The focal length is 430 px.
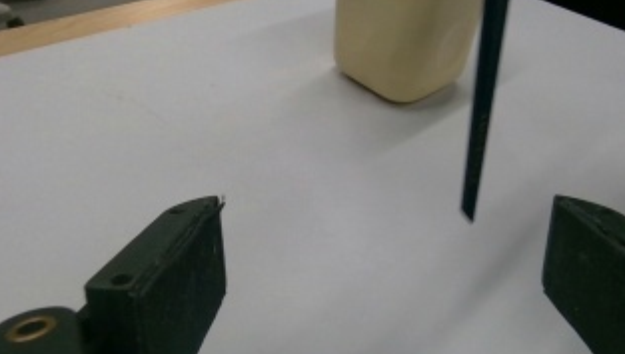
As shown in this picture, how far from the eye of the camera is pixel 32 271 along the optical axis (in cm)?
20.0

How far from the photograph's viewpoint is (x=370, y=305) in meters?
0.191

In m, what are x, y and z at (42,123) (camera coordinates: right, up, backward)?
(-0.166, 0.033, -0.279)

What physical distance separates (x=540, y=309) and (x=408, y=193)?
9.0 cm

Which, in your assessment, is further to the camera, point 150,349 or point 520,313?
point 520,313

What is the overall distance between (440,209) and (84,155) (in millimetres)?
206

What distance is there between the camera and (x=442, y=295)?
7.71 inches

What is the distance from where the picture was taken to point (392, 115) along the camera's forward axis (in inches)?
11.83

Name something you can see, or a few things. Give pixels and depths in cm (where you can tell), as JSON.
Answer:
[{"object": "cream holder", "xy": [406, 23], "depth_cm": 26.5}, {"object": "brush handle", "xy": [480, 87]}]

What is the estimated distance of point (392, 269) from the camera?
206 millimetres

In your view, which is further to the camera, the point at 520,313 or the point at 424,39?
the point at 424,39

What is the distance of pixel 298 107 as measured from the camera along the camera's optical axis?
303mm

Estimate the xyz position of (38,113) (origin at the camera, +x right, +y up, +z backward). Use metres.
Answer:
(-0.173, 0.040, -0.287)

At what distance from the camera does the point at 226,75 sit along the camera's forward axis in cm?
32.9

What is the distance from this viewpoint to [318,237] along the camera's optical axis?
219 mm

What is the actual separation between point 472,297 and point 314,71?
0.696ft

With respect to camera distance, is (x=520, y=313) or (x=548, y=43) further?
(x=548, y=43)

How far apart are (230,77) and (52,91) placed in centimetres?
11.8
